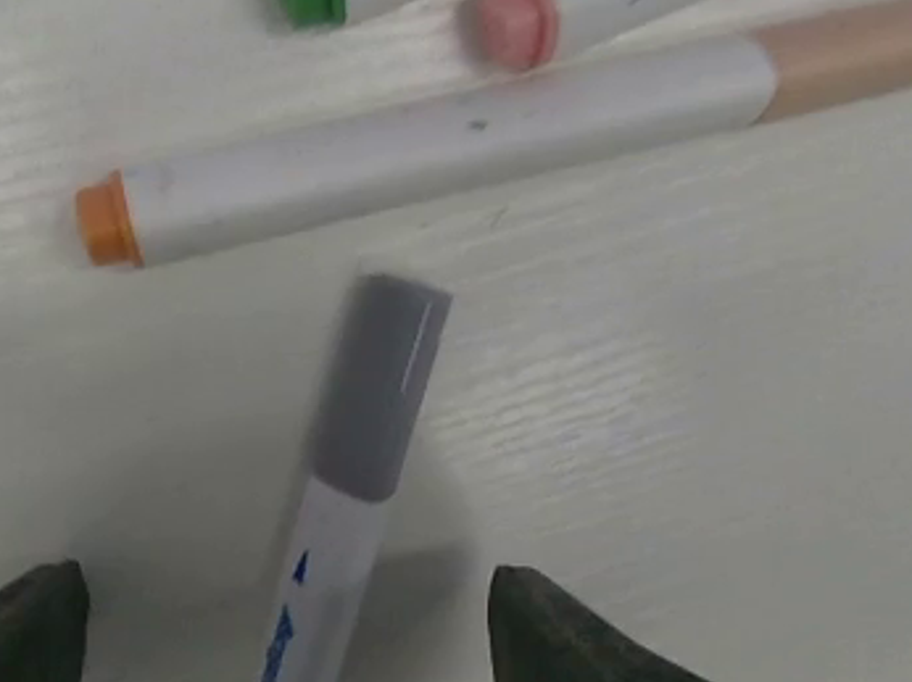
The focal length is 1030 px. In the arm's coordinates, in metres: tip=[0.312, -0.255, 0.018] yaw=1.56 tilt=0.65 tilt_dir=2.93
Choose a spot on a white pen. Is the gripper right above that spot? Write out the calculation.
White pen: pixel (391, 322)
Going straight down, the gripper lands at: (283, 575)
Offset right in the picture ≈ 0.015 m
Offset up in the picture ≈ 0.037 m
Picture right, in the arm's axes = (cos(yaw), sin(yaw)) = (cos(1.56), sin(1.56)) = (0.011, 1.000)
Picture up, in the arm's axes = (-sin(yaw), cos(yaw)) = (-1.000, 0.011)
Move = offset right × picture right + offset up × picture up = 0.015 × (0.011, 1.000) + 0.037 × (-1.000, 0.011) = (-0.037, 0.015) m
New position = tip + move = (0.312, -0.255) + (-0.037, 0.015) = (0.275, -0.240) m
Length of the move = √((-0.037)² + 0.015²) = 0.040 m
Lined up (within 0.02 m)? 0.040 ≥ 0.02, so no
